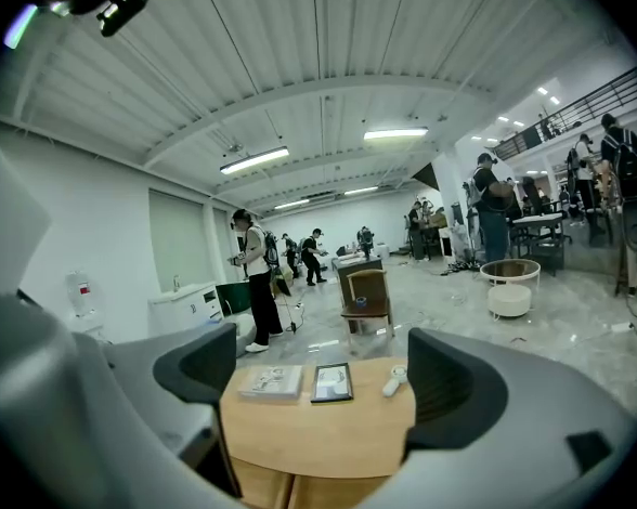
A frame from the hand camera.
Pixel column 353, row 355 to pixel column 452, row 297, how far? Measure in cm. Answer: 153.7
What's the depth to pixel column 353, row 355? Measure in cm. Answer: 134.6
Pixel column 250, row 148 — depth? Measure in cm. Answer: 241.4
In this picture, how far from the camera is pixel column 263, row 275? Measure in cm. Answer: 178.3
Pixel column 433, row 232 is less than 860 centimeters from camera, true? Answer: Yes
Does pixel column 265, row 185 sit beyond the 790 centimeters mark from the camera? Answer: No
